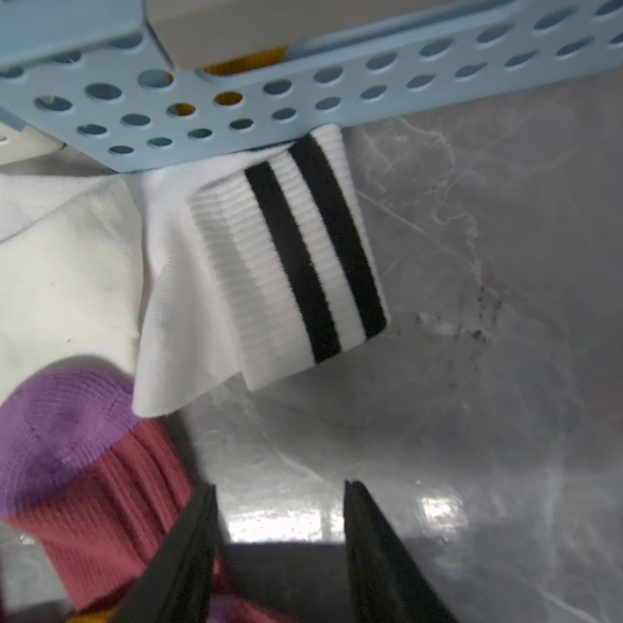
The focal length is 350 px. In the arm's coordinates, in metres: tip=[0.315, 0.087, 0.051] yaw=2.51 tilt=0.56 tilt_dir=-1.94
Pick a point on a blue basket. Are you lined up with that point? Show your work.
Blue basket: at (107, 96)
Spot straight below the gripper: (289, 450)
Gap right in the picture ≈ -0.043 m
Gap up in the picture ≈ 0.101 m
Picture right, in the arm's axes = (cos(yaw), sin(yaw)) = (cos(2.51), sin(2.51)) = (-0.807, 0.590)
Picture up, in the arm's axes = (-sin(yaw), cos(yaw)) = (-0.590, -0.807)
Move = gap right * picture right + gap up * picture up = -0.043 * (-0.807, 0.590) + 0.101 * (-0.590, -0.807) = (-0.025, -0.107) m
Goal = tip + move = (0.315, 0.087) + (-0.025, -0.107) = (0.290, -0.020) m
Distance to move = sqrt((-0.025)^2 + (-0.107)^2) = 0.110 m
Lined up (within 0.02 m)? 0.110 >= 0.02, so no
